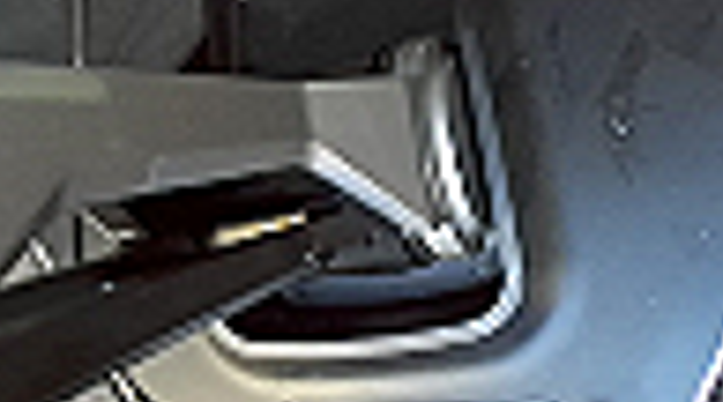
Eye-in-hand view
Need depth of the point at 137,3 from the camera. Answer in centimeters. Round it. Estimated at 50 centimeters.
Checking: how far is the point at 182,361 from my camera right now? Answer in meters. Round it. 0.49 meters or so.
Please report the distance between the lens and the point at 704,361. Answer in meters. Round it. The point at 704,361 sits about 0.35 meters away.
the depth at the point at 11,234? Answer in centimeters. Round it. Depth: 13 centimeters.
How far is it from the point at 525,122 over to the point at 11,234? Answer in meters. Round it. Around 0.31 meters, point to point.
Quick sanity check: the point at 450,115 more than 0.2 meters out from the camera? yep
